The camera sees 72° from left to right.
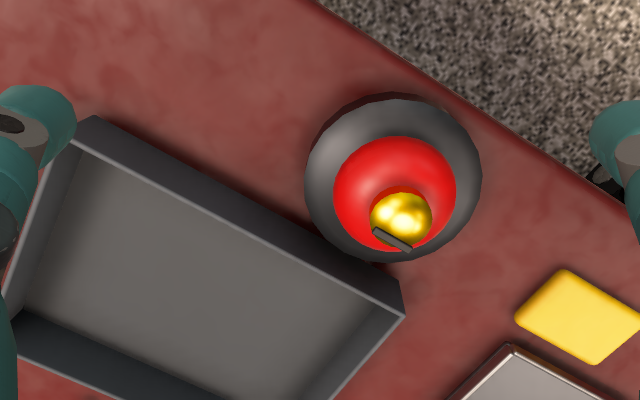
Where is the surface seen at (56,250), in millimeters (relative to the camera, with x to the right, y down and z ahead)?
(-211, 40, 353)

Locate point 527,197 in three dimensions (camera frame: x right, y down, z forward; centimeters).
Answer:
(15.2, -0.2, 32.4)

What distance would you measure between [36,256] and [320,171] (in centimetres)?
23.5

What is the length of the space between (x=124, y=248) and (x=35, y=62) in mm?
146

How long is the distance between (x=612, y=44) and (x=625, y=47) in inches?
1.31

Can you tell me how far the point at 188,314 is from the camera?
1.233 feet

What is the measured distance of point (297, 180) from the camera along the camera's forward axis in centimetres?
32.5

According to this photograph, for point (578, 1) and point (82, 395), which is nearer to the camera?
point (82, 395)

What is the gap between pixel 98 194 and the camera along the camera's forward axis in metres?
0.331

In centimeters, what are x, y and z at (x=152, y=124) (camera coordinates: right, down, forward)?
(-11.8, -5.3, 31.1)

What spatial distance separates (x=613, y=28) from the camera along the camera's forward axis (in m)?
1.051

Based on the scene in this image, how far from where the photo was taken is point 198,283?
0.362 m

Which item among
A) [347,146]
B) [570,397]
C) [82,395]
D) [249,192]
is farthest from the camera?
[82,395]

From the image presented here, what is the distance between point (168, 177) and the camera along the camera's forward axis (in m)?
0.294

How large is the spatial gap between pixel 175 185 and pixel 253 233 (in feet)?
0.197

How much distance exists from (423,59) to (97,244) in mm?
944

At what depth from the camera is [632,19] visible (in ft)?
3.416

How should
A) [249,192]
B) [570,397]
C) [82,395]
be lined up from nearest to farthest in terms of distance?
[249,192], [570,397], [82,395]

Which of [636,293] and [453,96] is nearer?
[453,96]

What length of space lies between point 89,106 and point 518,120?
1091mm

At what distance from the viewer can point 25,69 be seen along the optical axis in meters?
0.298

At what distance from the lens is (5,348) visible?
7.1 cm
